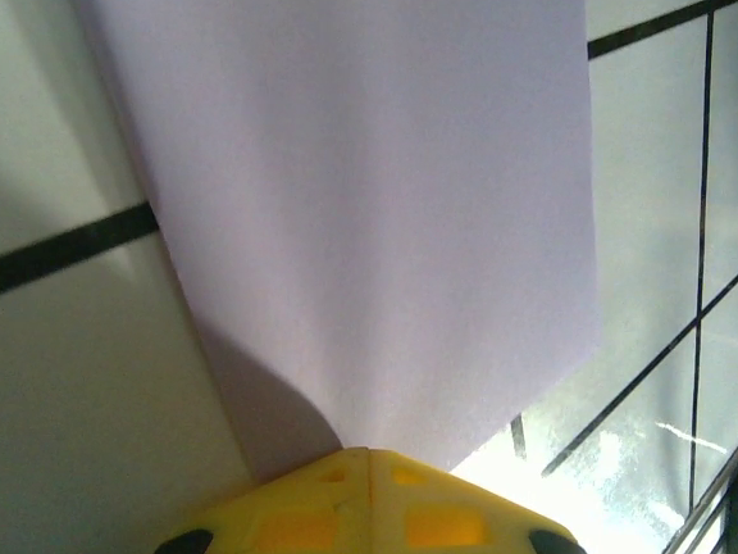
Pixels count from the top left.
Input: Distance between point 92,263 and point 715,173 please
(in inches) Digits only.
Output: 7.2
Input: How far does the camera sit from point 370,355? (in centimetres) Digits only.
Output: 9.1
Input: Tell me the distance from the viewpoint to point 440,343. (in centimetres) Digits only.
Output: 10.2
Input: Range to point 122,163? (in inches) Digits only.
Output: 2.4
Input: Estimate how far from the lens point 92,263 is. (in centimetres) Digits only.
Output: 6.1
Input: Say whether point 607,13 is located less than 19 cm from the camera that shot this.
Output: yes
